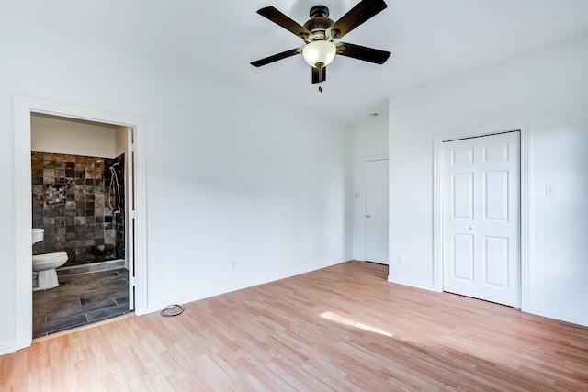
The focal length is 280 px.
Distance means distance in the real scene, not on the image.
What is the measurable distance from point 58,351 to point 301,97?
3.86 metres

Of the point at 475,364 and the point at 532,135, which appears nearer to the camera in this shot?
the point at 475,364

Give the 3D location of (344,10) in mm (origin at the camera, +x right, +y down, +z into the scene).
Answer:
(402, -1461, 2195)

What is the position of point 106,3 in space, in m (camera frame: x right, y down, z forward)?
(-1.44, -1.48, 2.14)

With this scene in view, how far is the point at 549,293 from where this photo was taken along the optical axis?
286cm

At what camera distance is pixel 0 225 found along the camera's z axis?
2.22 metres

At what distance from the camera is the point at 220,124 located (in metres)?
3.58

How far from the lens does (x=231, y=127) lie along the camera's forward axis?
3.71 meters

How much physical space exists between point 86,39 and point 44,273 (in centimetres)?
311

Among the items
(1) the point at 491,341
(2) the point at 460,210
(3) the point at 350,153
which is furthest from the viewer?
(3) the point at 350,153

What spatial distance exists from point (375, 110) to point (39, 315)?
5.13m

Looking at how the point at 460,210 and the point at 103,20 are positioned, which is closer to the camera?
the point at 103,20

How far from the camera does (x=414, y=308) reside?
3113 mm

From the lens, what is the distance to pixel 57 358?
7.04ft

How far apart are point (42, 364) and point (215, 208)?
6.65ft

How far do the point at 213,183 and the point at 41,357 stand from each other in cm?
217

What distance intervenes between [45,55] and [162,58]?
963 millimetres

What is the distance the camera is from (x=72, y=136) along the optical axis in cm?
486

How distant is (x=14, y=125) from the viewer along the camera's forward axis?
2.27 m

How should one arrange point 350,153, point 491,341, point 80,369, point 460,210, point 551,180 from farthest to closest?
1. point 350,153
2. point 460,210
3. point 551,180
4. point 491,341
5. point 80,369

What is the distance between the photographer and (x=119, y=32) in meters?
2.52

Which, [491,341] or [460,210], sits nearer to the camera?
[491,341]

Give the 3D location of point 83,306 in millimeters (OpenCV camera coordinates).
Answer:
(-2417, 1264, 3195)
